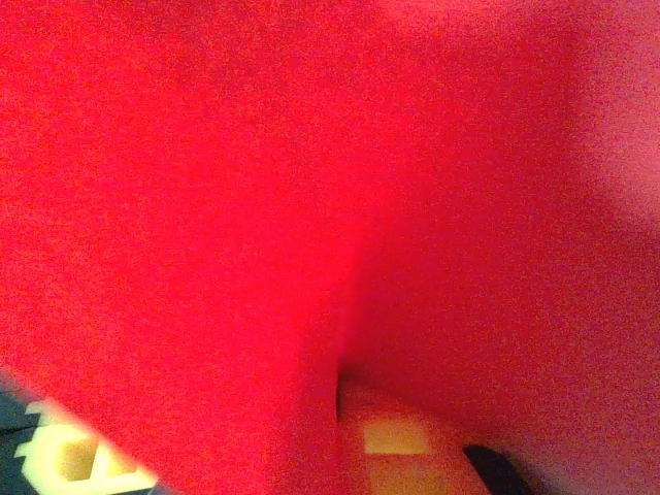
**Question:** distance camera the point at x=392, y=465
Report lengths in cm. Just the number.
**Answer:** 5.8

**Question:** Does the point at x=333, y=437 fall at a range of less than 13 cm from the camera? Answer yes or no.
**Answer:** yes

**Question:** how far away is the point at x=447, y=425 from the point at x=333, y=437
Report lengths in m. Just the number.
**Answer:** 0.019

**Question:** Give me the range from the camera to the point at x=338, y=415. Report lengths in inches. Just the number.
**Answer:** 2.9

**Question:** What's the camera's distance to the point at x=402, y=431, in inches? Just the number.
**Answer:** 2.8

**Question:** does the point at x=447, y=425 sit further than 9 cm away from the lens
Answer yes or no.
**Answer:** no

